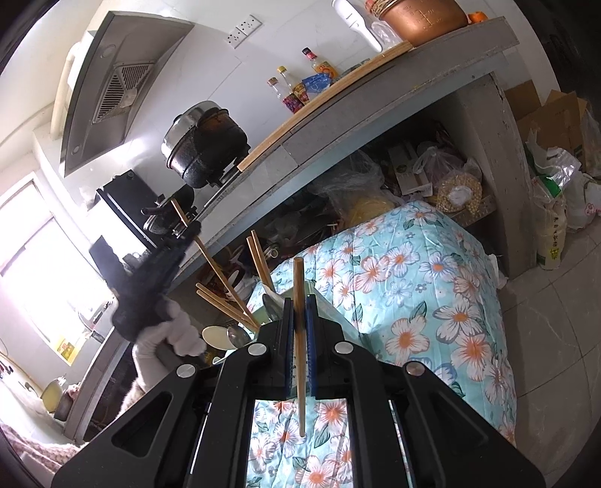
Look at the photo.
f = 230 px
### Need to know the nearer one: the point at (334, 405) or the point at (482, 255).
point at (334, 405)

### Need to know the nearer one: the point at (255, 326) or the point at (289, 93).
point at (255, 326)

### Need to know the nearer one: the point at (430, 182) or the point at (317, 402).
point at (317, 402)

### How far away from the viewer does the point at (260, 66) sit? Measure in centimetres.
74.1

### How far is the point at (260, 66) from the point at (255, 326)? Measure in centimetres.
97.8

